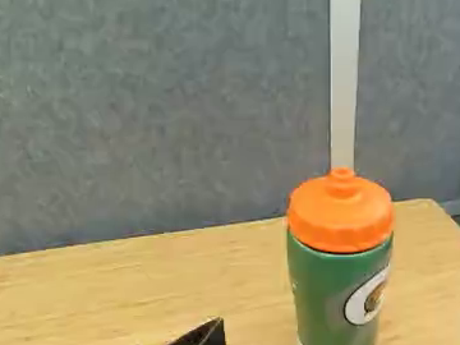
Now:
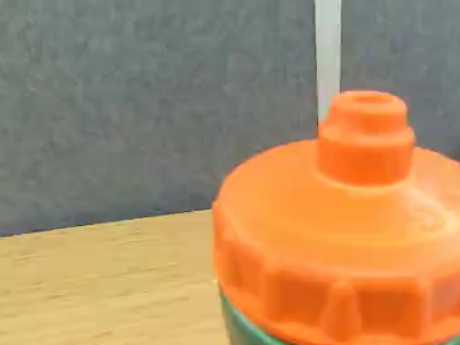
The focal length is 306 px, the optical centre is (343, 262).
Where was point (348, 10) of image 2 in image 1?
[368, 2]
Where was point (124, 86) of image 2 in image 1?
[108, 90]
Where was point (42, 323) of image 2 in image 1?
out of view
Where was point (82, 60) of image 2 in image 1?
[58, 61]
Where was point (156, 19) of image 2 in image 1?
[143, 12]
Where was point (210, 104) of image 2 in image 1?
[207, 110]
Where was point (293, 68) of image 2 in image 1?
[302, 69]
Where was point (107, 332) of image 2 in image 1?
out of view
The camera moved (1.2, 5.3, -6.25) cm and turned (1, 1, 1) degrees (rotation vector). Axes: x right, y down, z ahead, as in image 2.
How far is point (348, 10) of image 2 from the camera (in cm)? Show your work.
In image 1: (368, 2)
Lens distortion: small
With the camera's turn undone = (368, 2) rotated by (-1, -1, -1) degrees = (358, 11)
Parallax in x = 358 − 348 = 10 px
Pixels from centre = 358 − 343 = 15 px
Depth = (focal length × move right − pixels from centre × move ahead) / parallax = (306 × 1.2 − 15 × (-6.25)) / 10 = (367.2 − (-93.75)) / 10 = 460.95 / 10 = 46.1 cm
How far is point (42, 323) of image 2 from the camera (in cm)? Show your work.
In image 1: out of view, so can't triangulate
Depth by eye ≈ 36.6 cm
